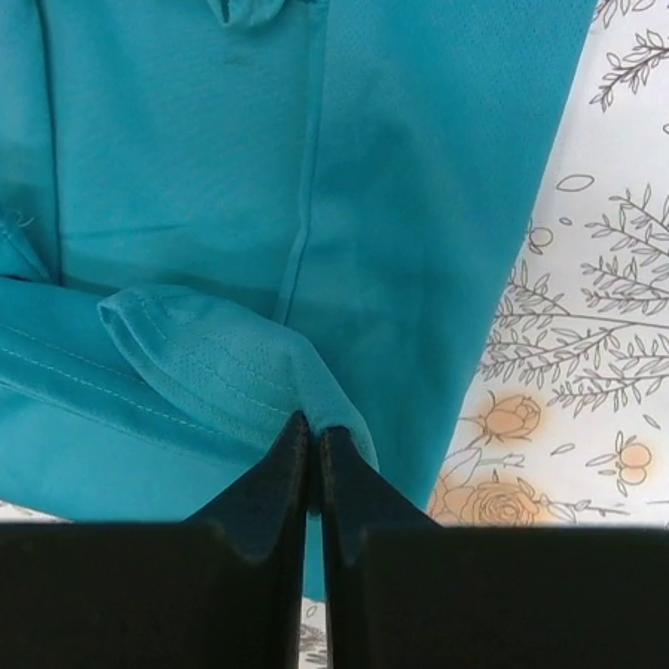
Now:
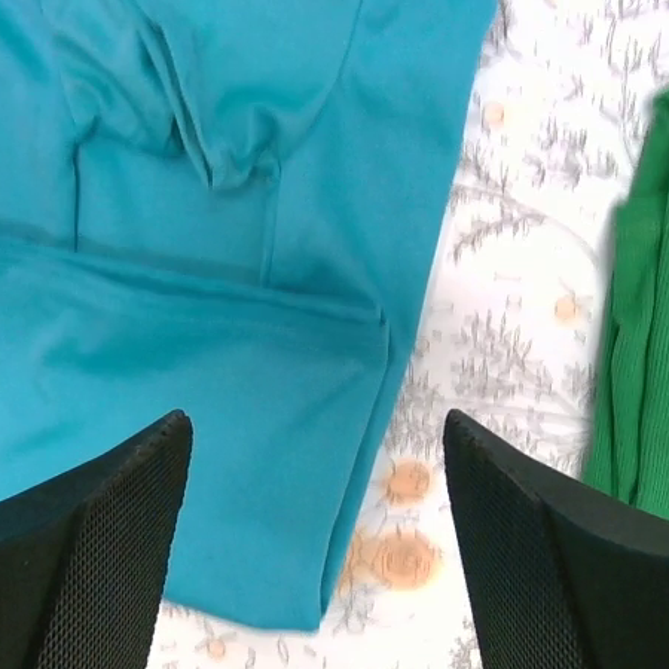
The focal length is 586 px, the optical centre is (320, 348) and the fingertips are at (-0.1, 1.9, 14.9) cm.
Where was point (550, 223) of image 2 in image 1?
out of view
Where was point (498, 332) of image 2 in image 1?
[659, 219]
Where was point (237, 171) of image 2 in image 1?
out of view
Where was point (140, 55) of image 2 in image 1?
out of view
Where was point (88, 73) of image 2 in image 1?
out of view
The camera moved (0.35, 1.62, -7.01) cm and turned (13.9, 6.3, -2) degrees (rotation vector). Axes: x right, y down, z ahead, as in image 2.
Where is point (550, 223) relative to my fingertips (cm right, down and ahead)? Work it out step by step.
Match in image 1: out of view, so can't triangulate
Depth by eye ≈ 25.3 cm
Right of the camera = (x − centre x) × depth / focal length = (550 − 320) × 25.3 / 586 = 9.9 cm
Down from the camera = (y − centre y) × depth / focal length = (223 − 348) × 25.3 / 586 = -5.4 cm
From the fingertips = (right, down, depth) − fingertips = (9.9, -5.4, 25.3) − (-0.1, 1.9, 14.9) = (10.0, -7.3, 10.4) cm
Would the fingertips close on that exact spot? no
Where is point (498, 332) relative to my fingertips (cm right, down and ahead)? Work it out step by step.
Match in image 1: (659, 219)
Lens distortion: small
Without the rotation = (659, 219) rotated by (-13.9, -6.3, 2) degrees = (574, 376)
Disparity in x = 574 − 498 = 76 px
Pixels from centre = 574 − 320 = 254 px
Depth = (focal length × move right − pixels from centre × move ahead) / disparity = (586 × 0.35 − 254 × (-7.01)) / 76 = (205.1 − (-1780.54)) / 76 = 1985.64 / 76 = 26.1 cm
Right of the camera = (x − centre x) × depth / focal length = (498 − 320) × 26.1 / 586 = 7.9 cm
Down from the camera = (y − centre y) × depth / focal length = (332 − 348) × 26.1 / 586 = -0.7 cm
From the fingertips = (right, down, depth) − fingertips = (7.9, -0.7, 26.1) − (-0.1, 1.9, 14.9) = (8.0, -2.6, 11.2) cm
Would the fingertips close on that exact spot? no
